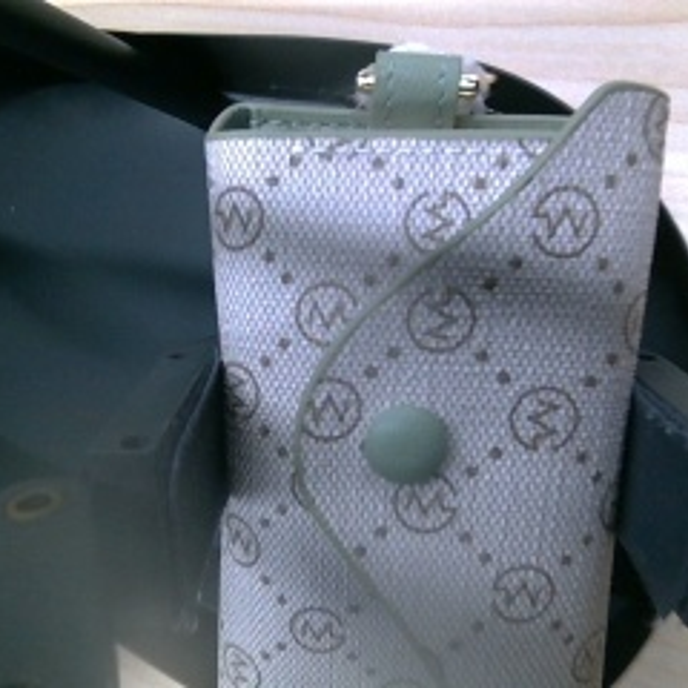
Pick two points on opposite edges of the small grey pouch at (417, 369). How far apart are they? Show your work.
Physical size ≈ 4.9 cm
Edges: (227, 369), (632, 369)
Size in the image = 632 − 227 = 405 px
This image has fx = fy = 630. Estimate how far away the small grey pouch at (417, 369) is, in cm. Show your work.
Distance = focal length × physical size / size in the image = 630 × 4.9 / 405 = 7.6 cm
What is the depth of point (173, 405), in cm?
7.5
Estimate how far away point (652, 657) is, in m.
0.131
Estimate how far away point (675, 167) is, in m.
0.130
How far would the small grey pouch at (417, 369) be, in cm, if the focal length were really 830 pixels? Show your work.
Distance = focal length × physical size / size in the image = 830 × 4.9 / 405 = 10.0 cm
